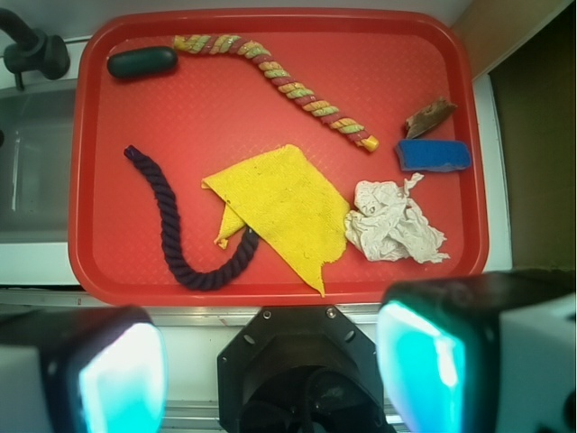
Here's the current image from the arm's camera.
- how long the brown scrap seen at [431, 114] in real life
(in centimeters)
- approx. 5.0 centimeters
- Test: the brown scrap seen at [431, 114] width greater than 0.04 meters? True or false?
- false
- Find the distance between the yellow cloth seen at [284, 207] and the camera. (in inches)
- approx. 11.3 inches
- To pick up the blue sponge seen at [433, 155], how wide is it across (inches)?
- approx. 1.2 inches
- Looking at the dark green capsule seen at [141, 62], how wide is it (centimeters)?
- approx. 2.7 centimeters
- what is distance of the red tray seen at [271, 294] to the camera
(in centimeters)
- approx. 27.9 centimeters
